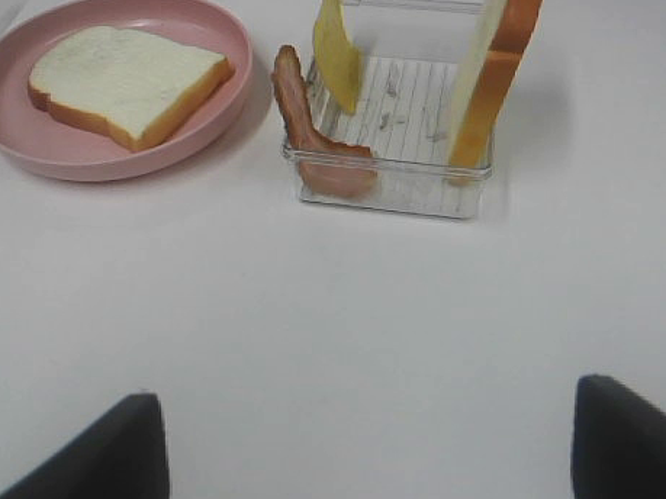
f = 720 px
How far is the point at (621, 145) from where the picture was taken?
1) 40.8 in
2) 20.3 in
Answer: 2)
distance from the point at (35, 244) to the point at (54, 287)?
1) 1.6 in
2) 4.0 in
3) 2.5 in
4) 6.3 in
Answer: 1)
is the point at (25, 134) closer than 30 in to the camera
1) No
2) Yes
Answer: 2)
Measure the straight-line distance from the point at (589, 203) to the point at (25, 134).
1) 2.6 in
2) 15.7 in
3) 8.6 in
4) 4.7 in
Answer: 2)
Taking the point at (620, 493) as the reference, how far behind it is the point at (35, 244) in depth?
1) 14.7 in
2) 26.1 in
Answer: 1)
I'd like the distance from the camera to the point at (54, 287).
1) 17.7 in
2) 8.1 in
3) 38.8 in
Answer: 1)
I'm wondering how far the point at (620, 493) is from the point at (354, 318).
1) 5.9 in
2) 12.9 in
Answer: 2)
For this image, determine the depth of the point at (354, 318).
1) 8.3 in
2) 16.8 in
3) 4.1 in
4) 2.0 in
Answer: 2)
